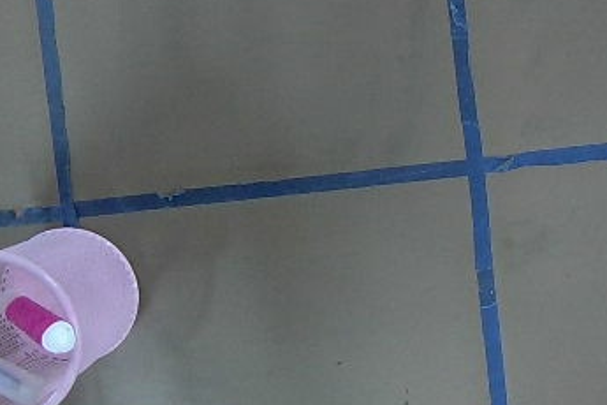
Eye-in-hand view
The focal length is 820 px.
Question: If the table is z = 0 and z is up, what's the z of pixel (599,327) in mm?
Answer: It's 0 millimetres up.

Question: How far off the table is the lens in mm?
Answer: The camera is at 486 millimetres.

